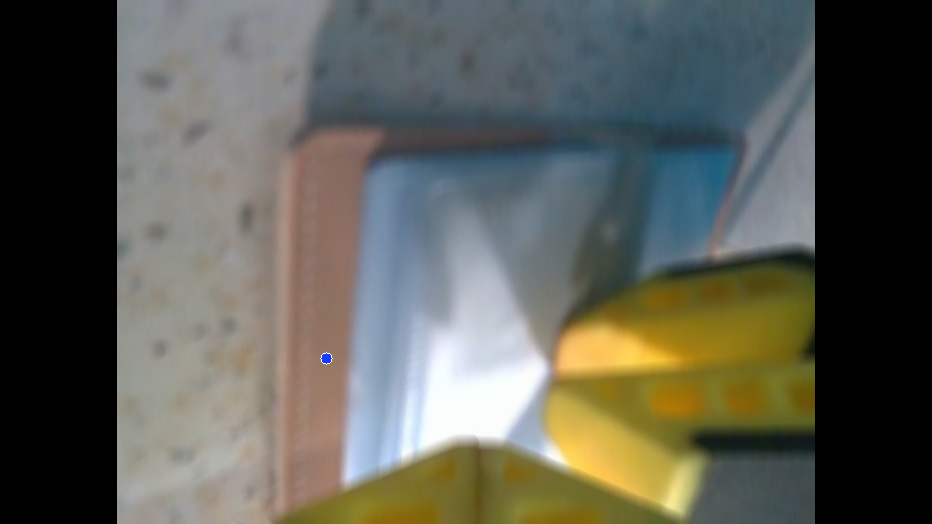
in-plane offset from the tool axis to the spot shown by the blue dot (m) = left 0.03 and up 0.01
